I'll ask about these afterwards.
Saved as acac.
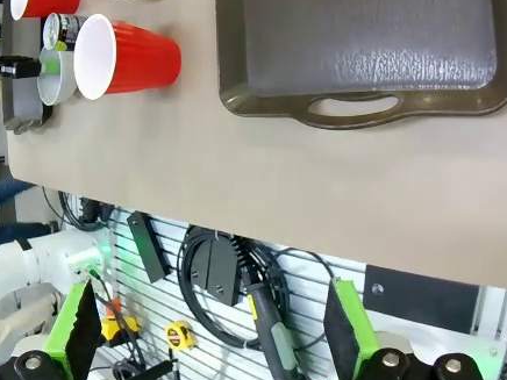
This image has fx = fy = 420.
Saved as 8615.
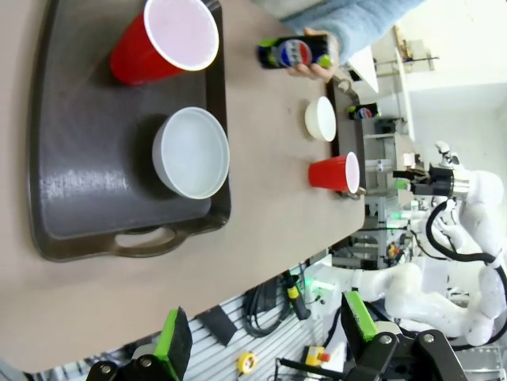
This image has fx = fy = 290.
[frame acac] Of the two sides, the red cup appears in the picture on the left.
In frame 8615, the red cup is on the right.
